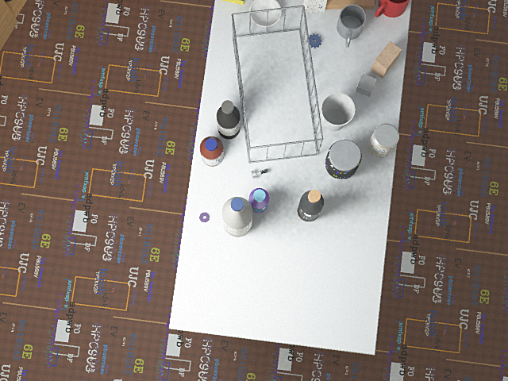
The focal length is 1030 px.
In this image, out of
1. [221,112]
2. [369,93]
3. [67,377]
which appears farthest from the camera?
[67,377]

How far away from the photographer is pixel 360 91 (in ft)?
9.035

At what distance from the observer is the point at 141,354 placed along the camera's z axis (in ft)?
11.480

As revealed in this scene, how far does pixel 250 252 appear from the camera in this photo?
8.833 ft

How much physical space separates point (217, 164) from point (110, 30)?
3.880ft

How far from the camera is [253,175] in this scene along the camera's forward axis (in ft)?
8.877

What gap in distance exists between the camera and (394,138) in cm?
262.4

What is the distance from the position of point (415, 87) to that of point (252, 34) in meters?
1.059

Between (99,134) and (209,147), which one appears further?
(99,134)

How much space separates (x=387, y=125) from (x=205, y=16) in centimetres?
128.6

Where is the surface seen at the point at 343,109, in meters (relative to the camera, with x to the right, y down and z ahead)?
(0.237, -0.214, 2.736)

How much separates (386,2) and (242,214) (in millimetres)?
717

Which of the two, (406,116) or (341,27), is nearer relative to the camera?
(341,27)

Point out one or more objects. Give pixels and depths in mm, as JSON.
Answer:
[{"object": "cube", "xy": [366, 85], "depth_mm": 2732}, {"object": "cup", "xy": [336, 111], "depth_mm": 2757}]

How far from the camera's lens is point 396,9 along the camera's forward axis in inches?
108.05

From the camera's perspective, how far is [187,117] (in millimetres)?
3648

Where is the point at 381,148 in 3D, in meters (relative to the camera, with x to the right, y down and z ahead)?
(0.325, -0.108, 2.630)

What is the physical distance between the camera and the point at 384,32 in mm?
2802
